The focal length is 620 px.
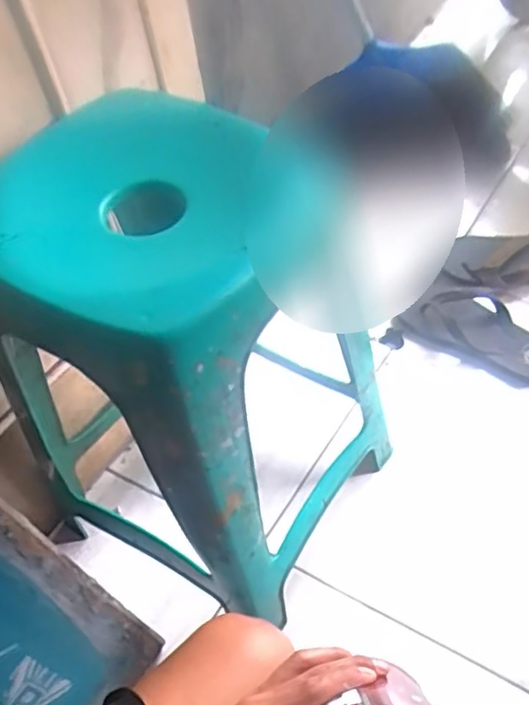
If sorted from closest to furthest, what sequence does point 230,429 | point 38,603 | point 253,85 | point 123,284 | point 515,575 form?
1. point 123,284
2. point 230,429
3. point 38,603
4. point 515,575
5. point 253,85

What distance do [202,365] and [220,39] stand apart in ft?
2.120

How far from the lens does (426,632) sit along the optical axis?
0.724 metres

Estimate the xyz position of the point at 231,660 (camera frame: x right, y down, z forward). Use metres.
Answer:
(-0.028, 0.246, 0.469)

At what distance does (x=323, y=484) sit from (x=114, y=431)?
0.300 m

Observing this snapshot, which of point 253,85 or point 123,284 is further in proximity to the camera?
point 253,85

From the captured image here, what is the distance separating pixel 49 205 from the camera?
510 millimetres

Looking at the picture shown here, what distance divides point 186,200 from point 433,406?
0.534 metres

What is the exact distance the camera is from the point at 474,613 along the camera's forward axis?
0.723 m

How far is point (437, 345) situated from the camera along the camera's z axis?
3.194 ft

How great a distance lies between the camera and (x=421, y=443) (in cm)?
87.6

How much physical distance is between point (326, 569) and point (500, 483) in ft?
0.894

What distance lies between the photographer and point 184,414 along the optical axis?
46.4 cm

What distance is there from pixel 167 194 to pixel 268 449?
0.434 metres

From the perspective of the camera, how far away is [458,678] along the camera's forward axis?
67.2 centimetres

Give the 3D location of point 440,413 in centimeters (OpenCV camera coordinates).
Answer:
(26.4, 9.1, 90.7)

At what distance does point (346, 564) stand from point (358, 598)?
0.050 meters

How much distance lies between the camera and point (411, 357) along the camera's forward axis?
0.974m

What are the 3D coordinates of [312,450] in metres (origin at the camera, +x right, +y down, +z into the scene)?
(0.070, 0.144, 0.892)

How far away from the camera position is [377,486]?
0.842 m

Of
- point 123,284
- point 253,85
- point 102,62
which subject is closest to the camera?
point 123,284

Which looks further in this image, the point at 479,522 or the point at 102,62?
the point at 479,522
